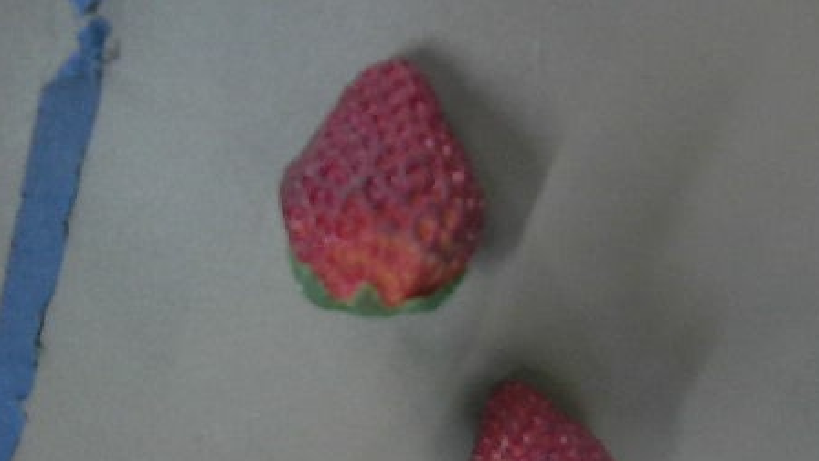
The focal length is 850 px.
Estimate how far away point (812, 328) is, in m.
0.153
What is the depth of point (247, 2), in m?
0.136
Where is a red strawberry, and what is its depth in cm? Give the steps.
Pixel: (381, 198)
Edges: (330, 114), (428, 308)
Apparent span = √((428 − 330)² + (308 − 114)²) = 217 px
True span ≈ 3.3 cm
Depth = focal length × true span / apparent span = 850 × 3.3 / 217 = 12.9 cm
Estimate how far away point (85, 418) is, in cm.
17.8
